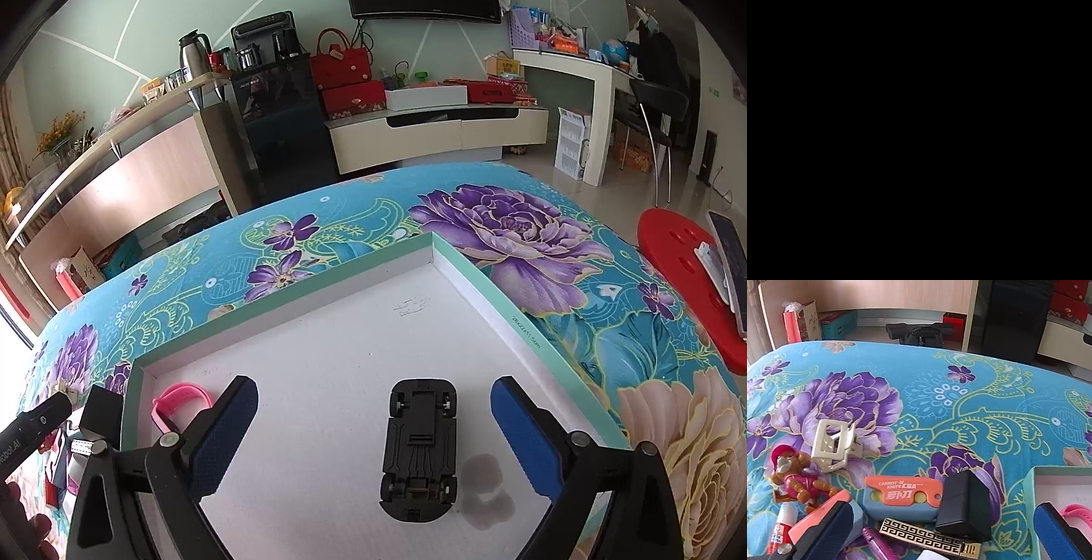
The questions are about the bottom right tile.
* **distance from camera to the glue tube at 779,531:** 14.3 centimetres
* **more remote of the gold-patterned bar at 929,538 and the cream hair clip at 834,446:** The cream hair clip
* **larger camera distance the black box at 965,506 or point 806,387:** Point 806,387
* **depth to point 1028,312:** 96.7 centimetres
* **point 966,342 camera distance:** 93.4 centimetres
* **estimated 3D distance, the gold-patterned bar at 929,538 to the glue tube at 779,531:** 13.3 centimetres
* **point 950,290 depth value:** 115.0 centimetres
